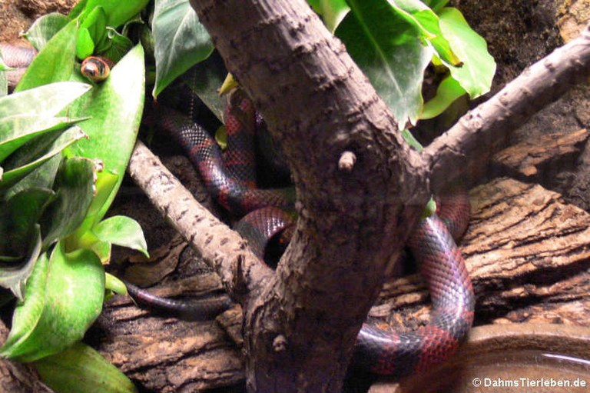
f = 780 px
Query: Hey, how wide's the large green leaf @ (113, 119)? In centimeters, please. Tell me briefly.
Result: Maybe 4.5 centimeters.
Query: Compute the depth of the large green leaf @ (113, 119) in camera coordinates. In centimeters, please. Tell me briefly.
Result: Depth: 51.7 centimeters.
Query: The thin tree branch @ (198, 225) width? In centimeters, please. Tell me briefly.
Result: Close to 2.3 centimeters.
